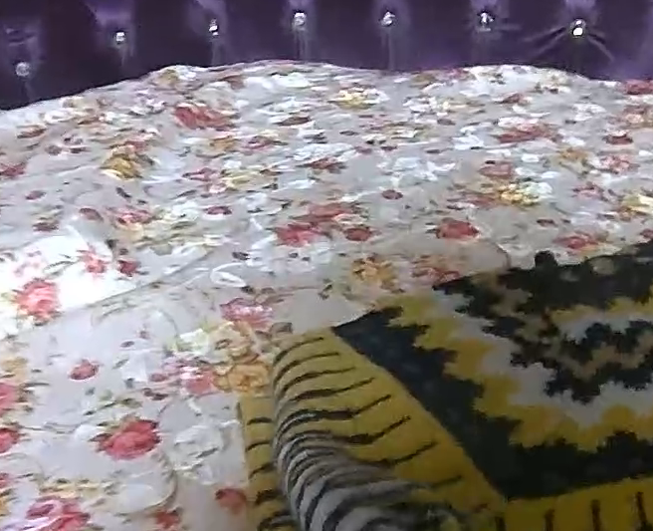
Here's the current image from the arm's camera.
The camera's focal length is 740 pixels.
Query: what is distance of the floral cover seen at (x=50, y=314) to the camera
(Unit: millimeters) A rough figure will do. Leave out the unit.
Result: 331
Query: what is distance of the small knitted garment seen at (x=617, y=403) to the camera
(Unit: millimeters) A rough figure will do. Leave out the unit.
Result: 194
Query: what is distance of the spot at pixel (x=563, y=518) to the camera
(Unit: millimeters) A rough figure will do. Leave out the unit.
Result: 159
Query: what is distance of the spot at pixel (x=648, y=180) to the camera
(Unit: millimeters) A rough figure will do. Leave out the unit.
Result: 444
